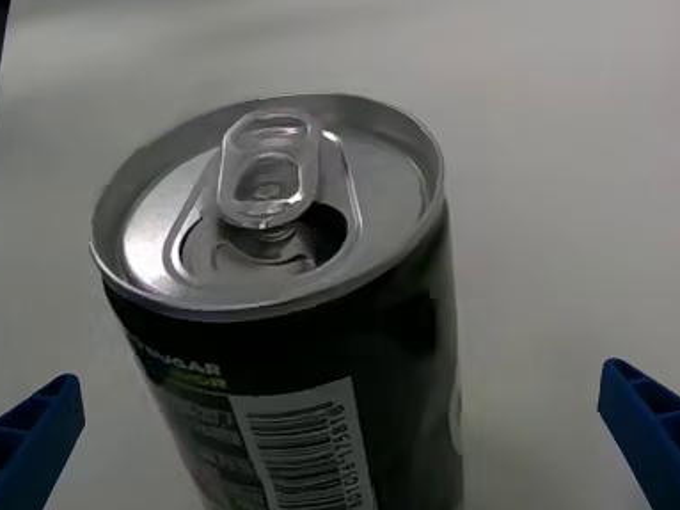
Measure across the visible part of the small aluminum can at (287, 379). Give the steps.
True size ≈ 4.7 cm
Edge pixels: (151, 389), (456, 367)
Apparent size = sqrt((456 - 151)^2 + (389 - 367)^2) = 306 px
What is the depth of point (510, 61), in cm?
34.6
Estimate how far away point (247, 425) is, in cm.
9.6
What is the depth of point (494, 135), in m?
0.294
